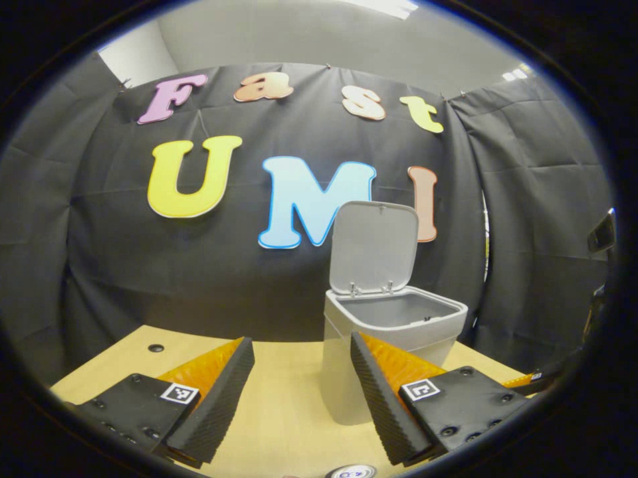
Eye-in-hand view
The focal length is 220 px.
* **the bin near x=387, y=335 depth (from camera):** 22.6 centimeters
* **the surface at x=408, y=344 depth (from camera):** 23.3 centimeters
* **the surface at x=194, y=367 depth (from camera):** 8.1 centimeters
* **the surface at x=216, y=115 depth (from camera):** 62.3 centimeters
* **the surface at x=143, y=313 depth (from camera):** 56.1 centimeters
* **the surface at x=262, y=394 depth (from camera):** 36.7 centimeters
